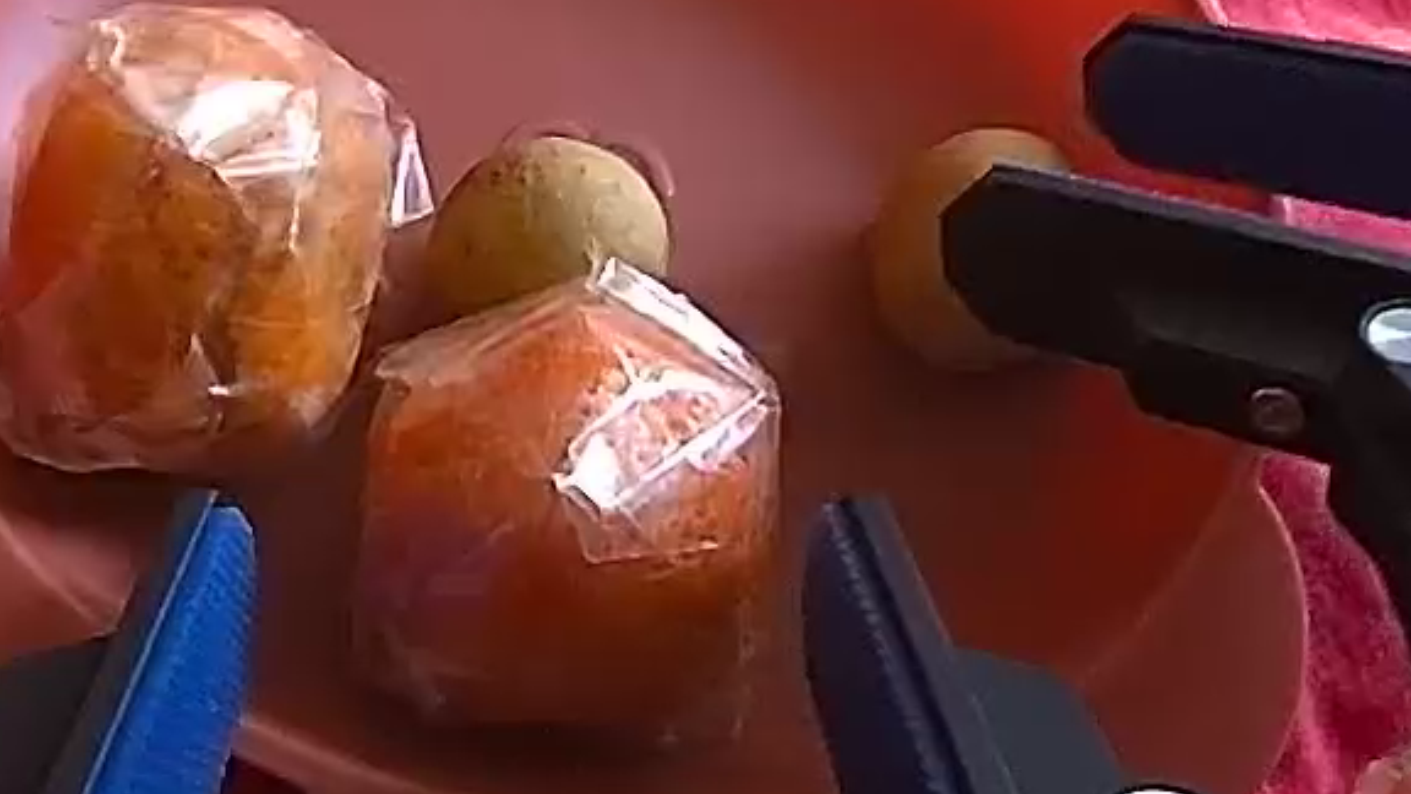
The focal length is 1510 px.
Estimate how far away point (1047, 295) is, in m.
0.14
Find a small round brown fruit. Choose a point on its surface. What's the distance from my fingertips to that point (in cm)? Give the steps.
Where the fingertips would meet: at (518, 572), depth ≈ 13.1 cm
Small round brown fruit: at (542, 209), depth ≈ 14.7 cm
Forward = object depth − fingertip depth = 14.7 − 13.1 = 1.6 cm
Right of the fingertips ≈ 0.2 cm
Down from the fingertips ≈ -3.2 cm
Distance = √(forward² + right² + down²) = √(1.6² + 0.2² + (-3.2)²) = 3.6 cm
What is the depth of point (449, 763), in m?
0.12
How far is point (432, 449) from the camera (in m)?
0.12
